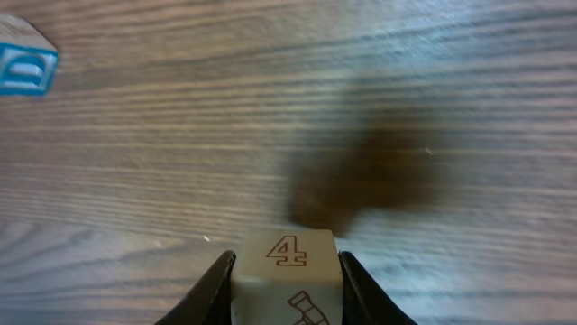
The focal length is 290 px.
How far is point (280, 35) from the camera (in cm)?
12.0
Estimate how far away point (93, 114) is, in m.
0.160
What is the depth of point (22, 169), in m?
0.187
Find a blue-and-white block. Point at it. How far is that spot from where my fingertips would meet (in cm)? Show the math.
Where the fingertips would meet: pixel (285, 268), depth: about 9.5 cm
Blue-and-white block: pixel (29, 54), depth: about 14.6 cm
Ahead = object depth - fingertip depth = 14.6 - 9.5 = 5.1 cm
Right of the fingertips: about -12.9 cm
Down from the fingertips: about -8.9 cm
Total distance = sqrt(ahead^2 + right^2 + down^2) = sqrt(5.1^2 + (-12.9)^2 + (-8.9)^2) = 16.5 cm
